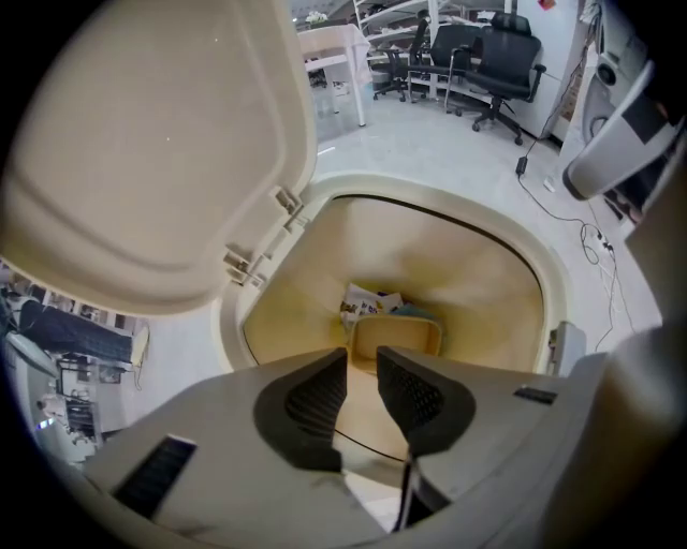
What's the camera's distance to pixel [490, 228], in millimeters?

111 mm

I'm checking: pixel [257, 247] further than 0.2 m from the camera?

No

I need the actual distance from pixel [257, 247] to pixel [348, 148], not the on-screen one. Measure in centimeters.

106.7 cm

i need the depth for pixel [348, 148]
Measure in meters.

0.867 m

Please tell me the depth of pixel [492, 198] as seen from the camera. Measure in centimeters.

55.7 cm

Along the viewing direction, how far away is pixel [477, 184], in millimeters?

599 mm

